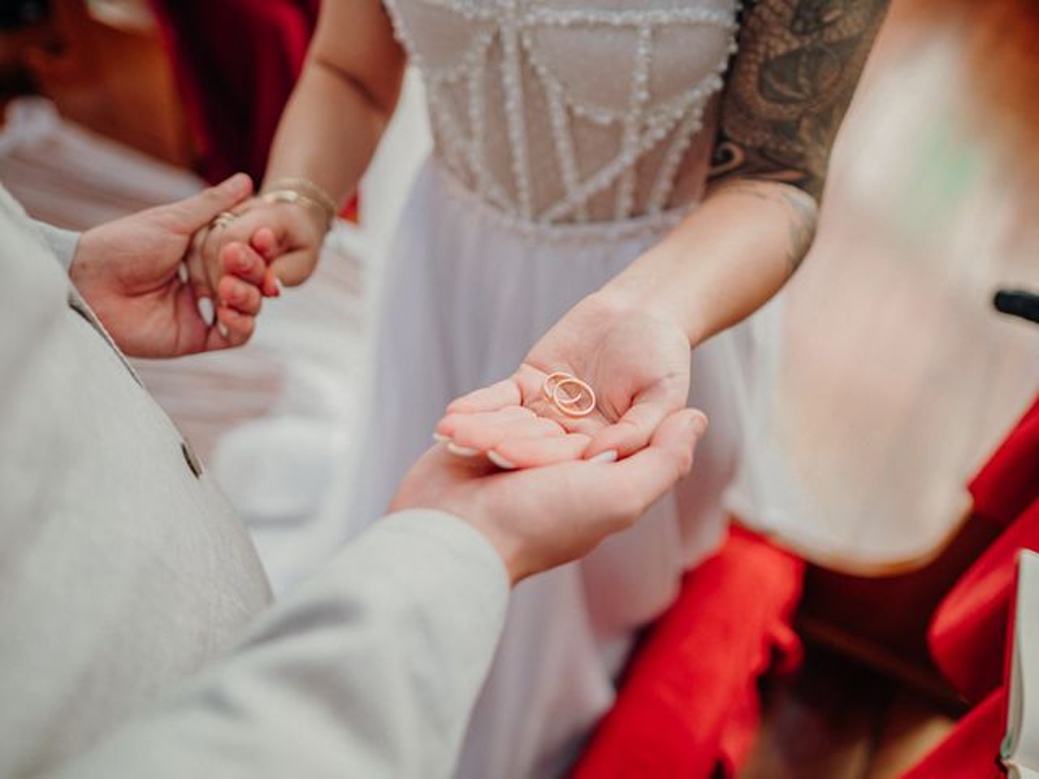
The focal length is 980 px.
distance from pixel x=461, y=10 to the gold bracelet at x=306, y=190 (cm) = 16.9
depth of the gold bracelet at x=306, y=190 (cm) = 66.2
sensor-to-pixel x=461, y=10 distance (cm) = 56.6
